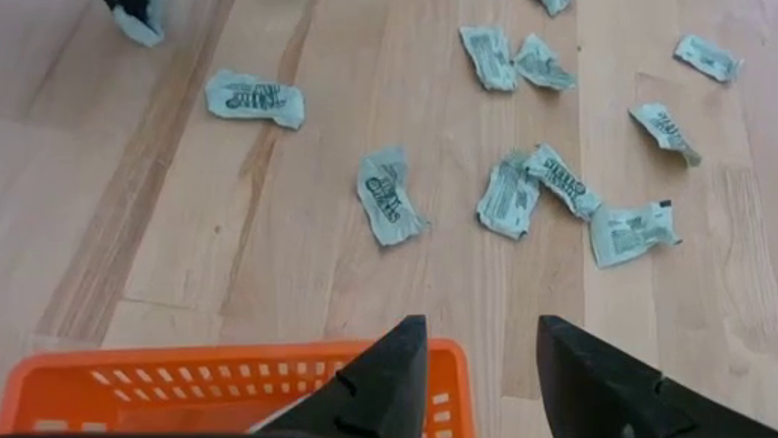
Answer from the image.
does the gripper's pointing line pass within 0.05m of the pale green sachet at (629,231)
=> No.
Question for the scene: gripper goes 0.1m ahead in its facing direction — is the orange tray at (170,390) still beyond it?
=> No.
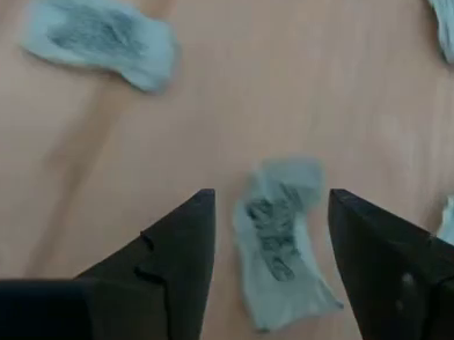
does the gripper's pointing line pass within 0.02m of the pale green sachet at (287,294)
=> No.
